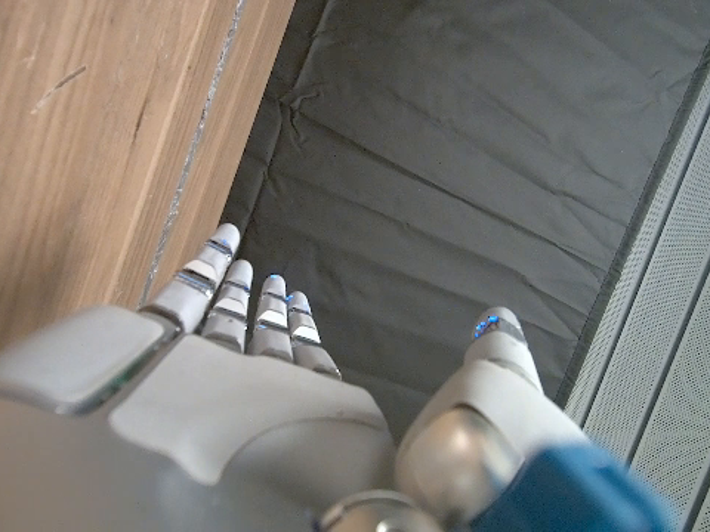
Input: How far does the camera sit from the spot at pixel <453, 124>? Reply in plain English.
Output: In this image, the depth of the spot at pixel <453, 124> is roughly 672 millimeters.
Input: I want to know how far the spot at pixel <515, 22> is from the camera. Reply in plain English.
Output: The camera is separated from the spot at pixel <515, 22> by 681 millimeters.
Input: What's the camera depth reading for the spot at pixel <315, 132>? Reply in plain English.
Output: The camera sees the spot at pixel <315, 132> at a depth of 618 millimeters.
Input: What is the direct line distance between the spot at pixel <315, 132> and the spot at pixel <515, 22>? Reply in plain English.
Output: Going straight from the spot at pixel <315, 132> to the spot at pixel <515, 22> covers 436 millimeters.
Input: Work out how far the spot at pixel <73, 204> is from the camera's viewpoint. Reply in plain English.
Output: The image puts the spot at pixel <73, 204> at a depth of 179 millimeters.
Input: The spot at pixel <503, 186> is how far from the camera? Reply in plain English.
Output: The spot at pixel <503, 186> is at a depth of 703 millimeters.
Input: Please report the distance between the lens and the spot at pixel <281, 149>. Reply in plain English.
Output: The distance from the camera to the spot at pixel <281, 149> is 607 millimeters.
